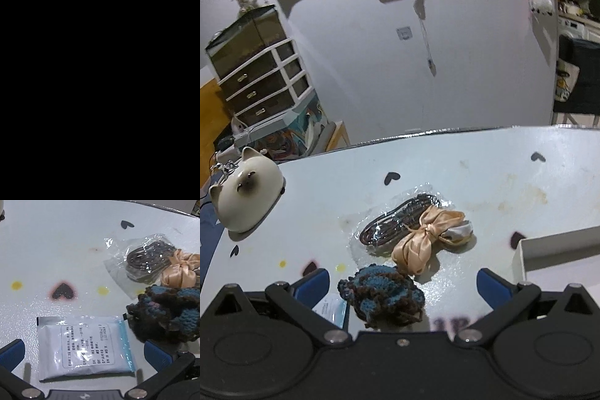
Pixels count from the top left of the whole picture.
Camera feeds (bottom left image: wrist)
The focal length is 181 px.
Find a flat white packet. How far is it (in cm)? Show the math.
Position in the image: (85, 351)
Endpoints: (38, 349), (129, 346)
Apparent span = √((129 − 38)² + (349 − 346)²) = 91 px
True span ≈ 9.5 cm
Depth = focal length × true span / apparent span = 181 × 9.5 / 91 = 18.9 cm
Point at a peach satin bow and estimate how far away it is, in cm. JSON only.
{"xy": [180, 267], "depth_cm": 22.2}
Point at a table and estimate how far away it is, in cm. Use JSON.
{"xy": [61, 243], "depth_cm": 27.5}
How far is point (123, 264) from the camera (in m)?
0.26
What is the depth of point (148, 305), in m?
0.17
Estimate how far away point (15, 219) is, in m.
0.31
